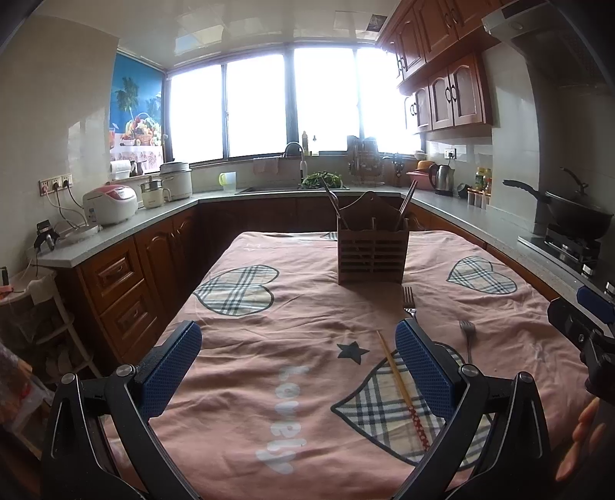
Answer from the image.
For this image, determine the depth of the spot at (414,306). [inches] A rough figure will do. 15 in
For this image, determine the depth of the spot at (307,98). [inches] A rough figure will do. 76 in
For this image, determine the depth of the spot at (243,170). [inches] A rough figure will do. 79 in
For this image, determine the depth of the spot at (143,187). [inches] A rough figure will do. 53 in
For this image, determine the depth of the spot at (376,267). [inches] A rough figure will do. 18 in
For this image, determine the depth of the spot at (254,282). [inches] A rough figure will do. 20 in
